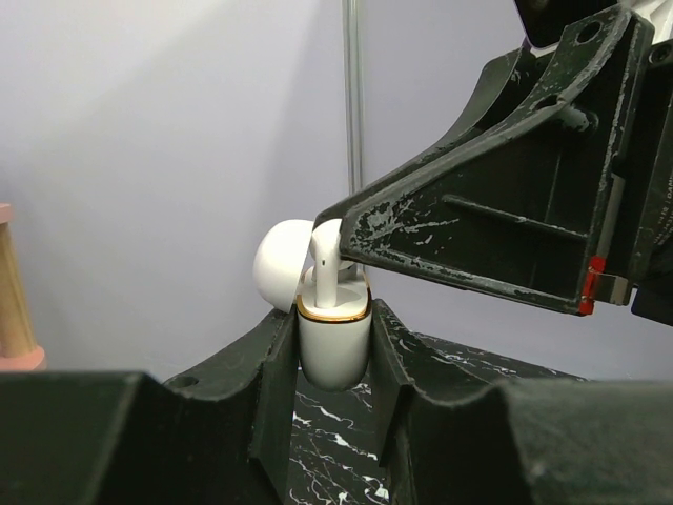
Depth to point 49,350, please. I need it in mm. 599 mm
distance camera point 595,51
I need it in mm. 129 mm
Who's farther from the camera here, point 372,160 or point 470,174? point 372,160
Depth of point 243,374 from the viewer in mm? 80 mm
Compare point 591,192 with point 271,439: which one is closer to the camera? point 271,439
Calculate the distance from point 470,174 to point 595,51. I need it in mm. 58 mm
